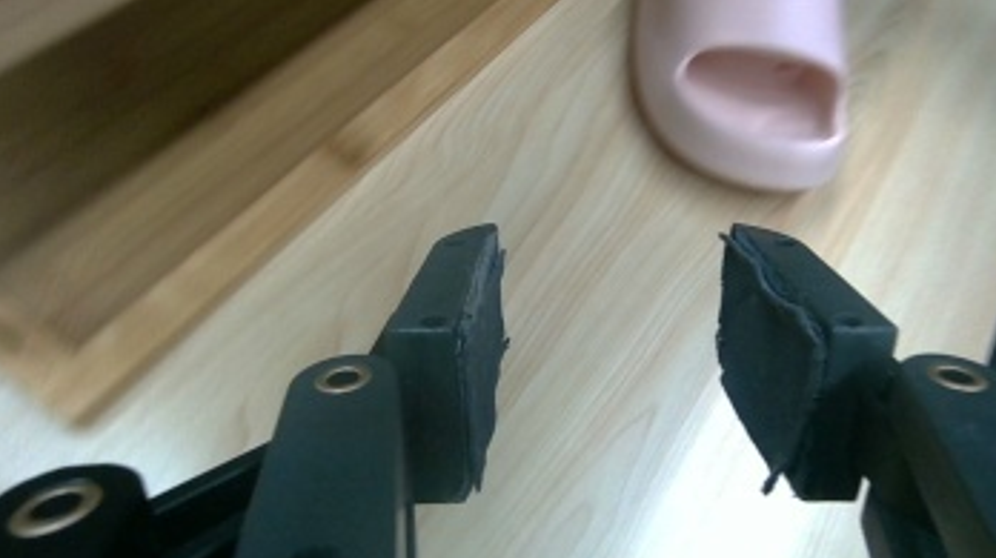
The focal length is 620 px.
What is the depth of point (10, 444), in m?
0.222
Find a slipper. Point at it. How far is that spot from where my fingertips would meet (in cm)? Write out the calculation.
Where the fingertips would meet: pixel (600, 265), depth ≈ 10.8 cm
Slipper: pixel (739, 41), depth ≈ 30.1 cm
Ahead = object depth - fingertip depth = 30.1 - 10.8 = 19.3 cm
Right of the fingertips ≈ 7.6 cm
Down from the fingertips ≈ -11.7 cm
Straight-line distance = √(ahead² + right² + down²) = √(19.3² + 7.6² + (-11.7)²) = 23.8 cm
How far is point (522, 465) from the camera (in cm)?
24.7
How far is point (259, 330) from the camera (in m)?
0.256
